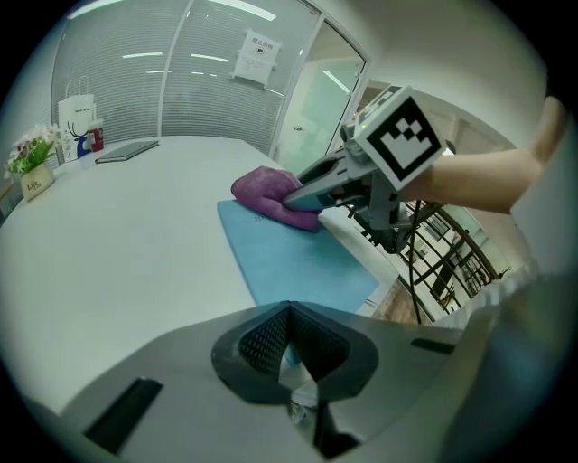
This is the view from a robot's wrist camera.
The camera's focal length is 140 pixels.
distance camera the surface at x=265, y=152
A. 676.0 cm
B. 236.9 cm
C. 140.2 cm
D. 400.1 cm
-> C
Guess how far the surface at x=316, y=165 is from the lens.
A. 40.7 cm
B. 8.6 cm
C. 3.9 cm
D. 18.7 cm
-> D
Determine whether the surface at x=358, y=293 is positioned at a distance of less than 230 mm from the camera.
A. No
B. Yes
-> B
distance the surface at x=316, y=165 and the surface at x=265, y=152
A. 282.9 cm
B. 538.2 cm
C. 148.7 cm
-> C
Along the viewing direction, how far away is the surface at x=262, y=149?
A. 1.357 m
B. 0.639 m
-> A
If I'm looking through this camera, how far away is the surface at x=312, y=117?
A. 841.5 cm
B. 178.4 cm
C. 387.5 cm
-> B
